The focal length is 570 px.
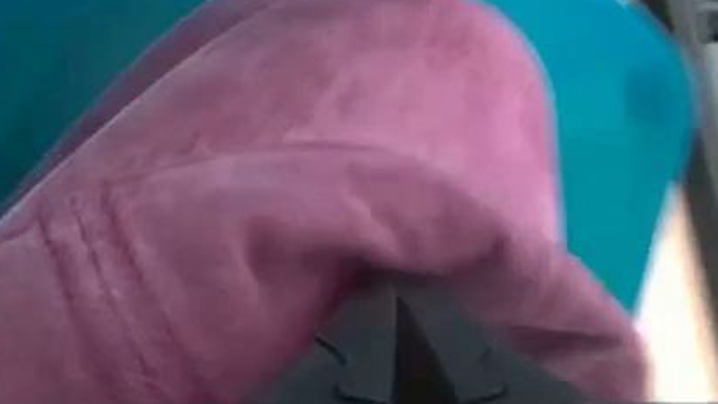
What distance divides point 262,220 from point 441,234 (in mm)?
31

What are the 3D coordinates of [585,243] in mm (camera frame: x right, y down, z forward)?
(82, 15, 210)

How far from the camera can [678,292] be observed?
0.298 m

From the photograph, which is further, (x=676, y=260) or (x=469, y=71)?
(x=676, y=260)

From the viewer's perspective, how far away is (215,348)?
0.283 ft

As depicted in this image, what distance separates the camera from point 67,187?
0.096 metres

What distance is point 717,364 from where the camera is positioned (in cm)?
30.9

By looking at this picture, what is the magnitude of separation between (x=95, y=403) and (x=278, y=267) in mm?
33

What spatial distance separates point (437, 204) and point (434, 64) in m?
0.043

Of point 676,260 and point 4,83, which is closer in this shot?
point 4,83

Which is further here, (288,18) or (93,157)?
(288,18)

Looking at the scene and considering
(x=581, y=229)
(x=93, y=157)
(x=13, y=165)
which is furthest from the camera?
(x=581, y=229)

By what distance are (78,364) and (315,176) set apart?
4.6 centimetres

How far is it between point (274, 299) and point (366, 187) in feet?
0.079

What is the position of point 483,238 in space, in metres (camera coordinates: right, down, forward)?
(0.021, 0.006, 0.099)

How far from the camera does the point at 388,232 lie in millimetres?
97

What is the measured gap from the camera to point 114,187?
0.093 metres

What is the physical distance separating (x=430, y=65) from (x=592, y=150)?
113 mm

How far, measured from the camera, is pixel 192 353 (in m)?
0.086

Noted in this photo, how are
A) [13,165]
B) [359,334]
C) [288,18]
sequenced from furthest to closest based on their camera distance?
[13,165], [288,18], [359,334]

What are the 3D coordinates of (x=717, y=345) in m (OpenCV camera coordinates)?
(0.191, 0.076, 0.309)

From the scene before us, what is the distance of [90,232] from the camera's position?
3.50 inches

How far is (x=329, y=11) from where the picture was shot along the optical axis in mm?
129
